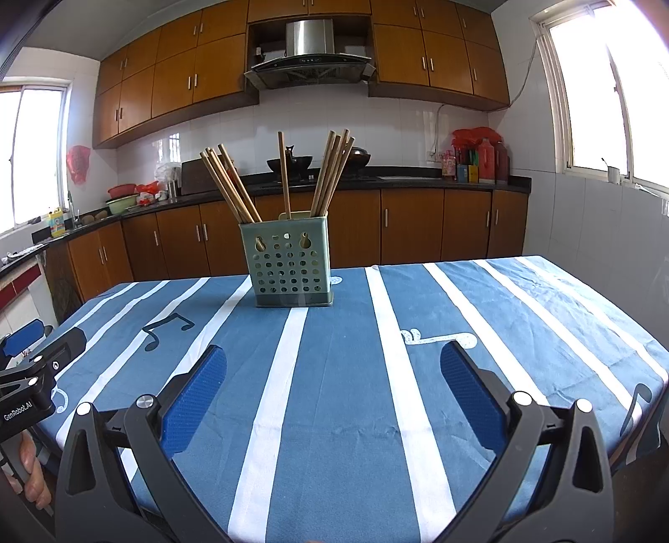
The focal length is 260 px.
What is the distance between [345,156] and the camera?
1.025ft

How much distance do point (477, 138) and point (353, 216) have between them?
1.230 m

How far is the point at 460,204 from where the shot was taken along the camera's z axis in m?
1.486

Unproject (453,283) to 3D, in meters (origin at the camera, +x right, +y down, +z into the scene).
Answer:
(0.226, 0.023, 0.452)

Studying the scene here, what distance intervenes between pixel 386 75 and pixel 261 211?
125.2 centimetres

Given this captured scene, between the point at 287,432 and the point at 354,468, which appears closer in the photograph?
the point at 354,468

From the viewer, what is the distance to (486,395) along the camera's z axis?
69 millimetres

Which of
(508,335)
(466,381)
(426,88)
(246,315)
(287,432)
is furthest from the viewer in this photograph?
(426,88)

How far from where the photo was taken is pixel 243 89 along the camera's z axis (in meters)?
1.367

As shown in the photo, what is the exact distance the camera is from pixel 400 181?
4.819ft

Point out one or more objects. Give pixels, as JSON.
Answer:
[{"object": "window", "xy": [594, 125]}]

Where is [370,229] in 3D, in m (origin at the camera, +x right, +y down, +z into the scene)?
(0.220, -0.252, 1.546)

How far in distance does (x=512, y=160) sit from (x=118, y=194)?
332.0cm

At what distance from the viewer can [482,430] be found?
6.5 centimetres

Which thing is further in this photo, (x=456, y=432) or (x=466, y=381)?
(x=456, y=432)

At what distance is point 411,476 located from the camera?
0.470ft

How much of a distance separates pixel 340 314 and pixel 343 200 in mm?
1191

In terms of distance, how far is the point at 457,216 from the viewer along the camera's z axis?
1.515 m
